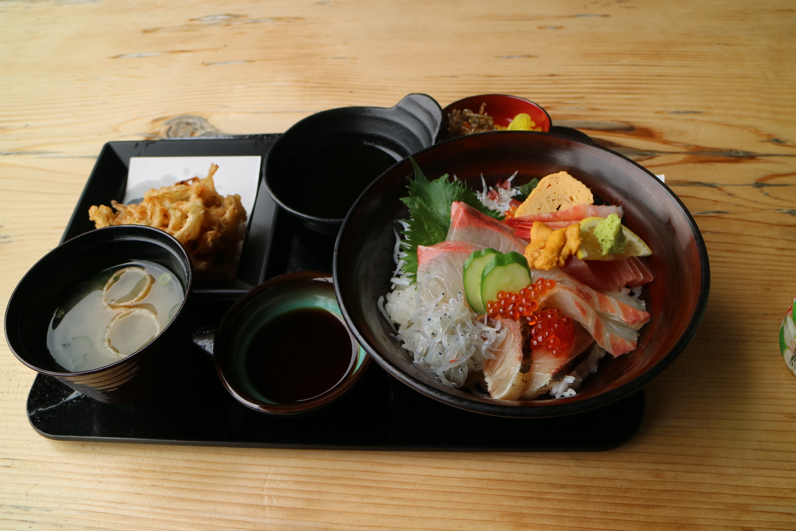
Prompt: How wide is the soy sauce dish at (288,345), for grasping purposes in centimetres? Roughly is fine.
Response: 8cm.

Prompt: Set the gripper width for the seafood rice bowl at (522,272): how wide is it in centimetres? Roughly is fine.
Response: 21cm.

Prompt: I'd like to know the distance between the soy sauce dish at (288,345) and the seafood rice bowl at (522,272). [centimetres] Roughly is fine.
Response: 15cm.

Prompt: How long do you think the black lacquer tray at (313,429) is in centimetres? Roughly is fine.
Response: 36cm.

